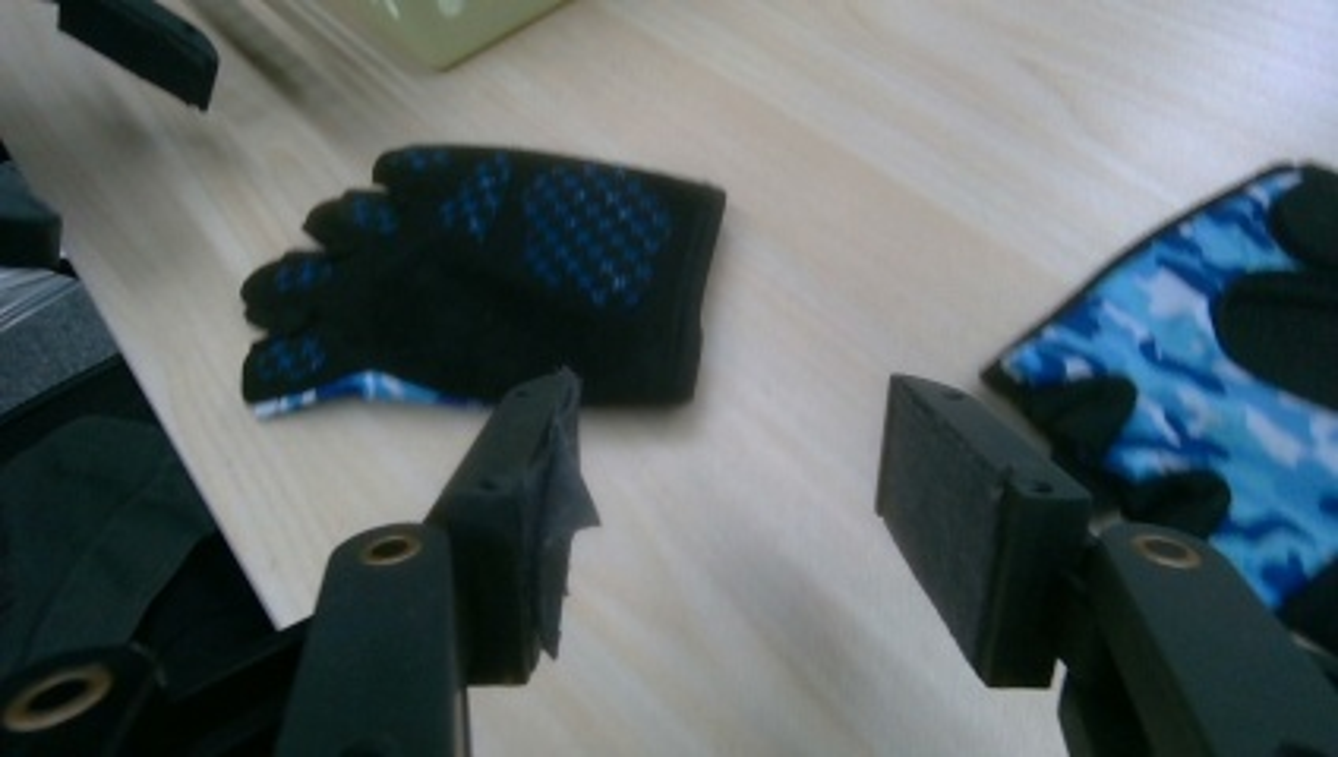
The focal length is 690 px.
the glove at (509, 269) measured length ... 13 centimeters.
